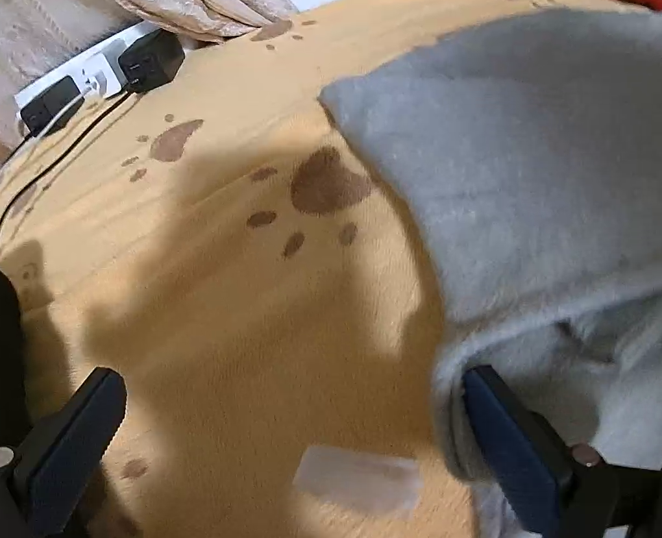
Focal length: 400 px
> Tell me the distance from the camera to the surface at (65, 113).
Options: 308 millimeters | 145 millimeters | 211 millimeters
308 millimeters
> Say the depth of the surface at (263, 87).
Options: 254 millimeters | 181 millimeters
254 millimeters
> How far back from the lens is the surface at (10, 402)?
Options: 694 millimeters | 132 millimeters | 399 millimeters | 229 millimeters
132 millimeters
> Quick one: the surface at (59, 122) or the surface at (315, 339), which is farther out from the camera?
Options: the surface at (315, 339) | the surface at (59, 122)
the surface at (59, 122)
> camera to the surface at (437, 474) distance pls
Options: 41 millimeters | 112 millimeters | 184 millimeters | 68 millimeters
112 millimeters
